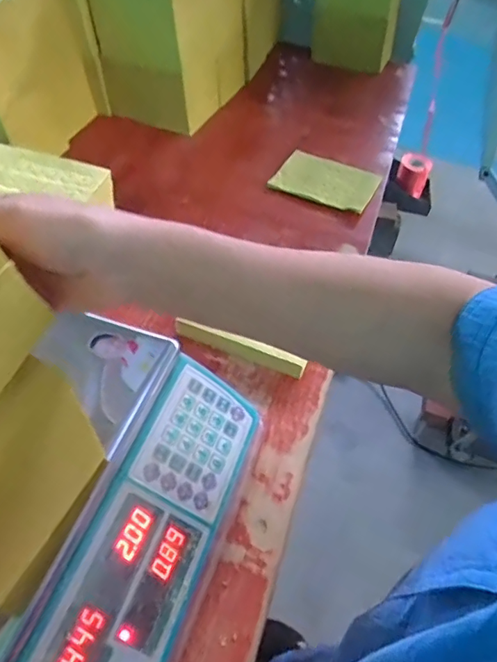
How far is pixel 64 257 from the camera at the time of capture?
0.285m

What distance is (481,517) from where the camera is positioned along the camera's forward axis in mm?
239

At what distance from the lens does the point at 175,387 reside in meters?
0.467

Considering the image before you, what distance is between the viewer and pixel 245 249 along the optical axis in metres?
0.309

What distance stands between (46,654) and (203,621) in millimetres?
129

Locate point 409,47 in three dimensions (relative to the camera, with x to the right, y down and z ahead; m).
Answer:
(0.360, -0.633, 1.068)

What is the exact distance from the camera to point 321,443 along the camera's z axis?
4.258ft

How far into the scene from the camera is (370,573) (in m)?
1.242

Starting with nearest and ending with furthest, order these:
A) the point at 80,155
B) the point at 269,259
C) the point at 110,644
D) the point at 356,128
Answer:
the point at 269,259 < the point at 110,644 < the point at 80,155 < the point at 356,128

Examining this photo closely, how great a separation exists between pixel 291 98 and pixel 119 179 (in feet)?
1.293

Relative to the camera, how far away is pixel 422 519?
1.231m

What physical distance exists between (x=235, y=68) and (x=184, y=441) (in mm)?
736

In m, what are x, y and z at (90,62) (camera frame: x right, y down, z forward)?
(-0.260, -0.444, 0.805)

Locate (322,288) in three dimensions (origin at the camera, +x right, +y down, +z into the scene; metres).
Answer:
(0.047, -0.027, 0.311)

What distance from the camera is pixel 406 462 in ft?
4.050

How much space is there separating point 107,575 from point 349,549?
3.354 ft

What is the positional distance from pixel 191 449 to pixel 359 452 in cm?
90.9

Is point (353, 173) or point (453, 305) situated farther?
point (353, 173)

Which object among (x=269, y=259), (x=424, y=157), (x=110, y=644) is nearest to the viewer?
(x=269, y=259)

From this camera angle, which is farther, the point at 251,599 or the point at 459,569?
the point at 251,599

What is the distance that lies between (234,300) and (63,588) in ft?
0.797

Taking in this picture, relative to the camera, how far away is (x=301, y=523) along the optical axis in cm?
129.8

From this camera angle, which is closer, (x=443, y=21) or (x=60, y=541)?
(x=60, y=541)
